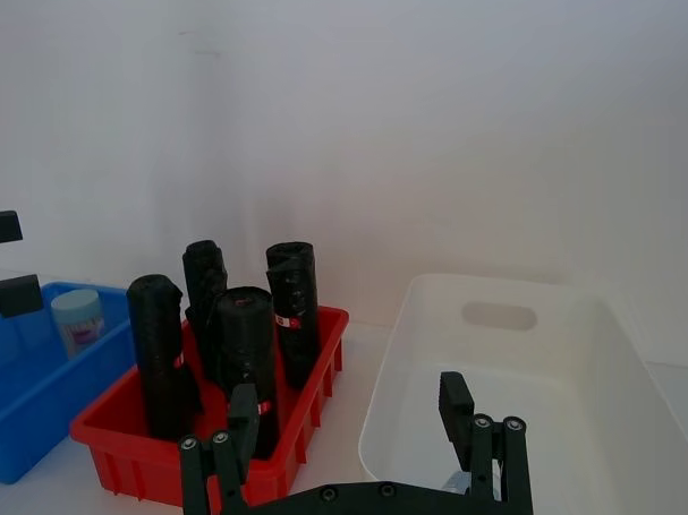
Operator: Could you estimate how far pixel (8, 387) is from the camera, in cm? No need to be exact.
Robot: About 49 cm.
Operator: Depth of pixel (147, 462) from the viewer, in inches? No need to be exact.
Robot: About 13 in.
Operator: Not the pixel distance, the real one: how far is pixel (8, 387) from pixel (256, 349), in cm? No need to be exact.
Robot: About 35 cm.
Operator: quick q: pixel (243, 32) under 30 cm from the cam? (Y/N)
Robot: N.
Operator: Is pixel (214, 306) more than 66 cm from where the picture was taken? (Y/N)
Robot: N.
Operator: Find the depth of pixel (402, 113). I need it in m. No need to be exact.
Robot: About 0.51 m.
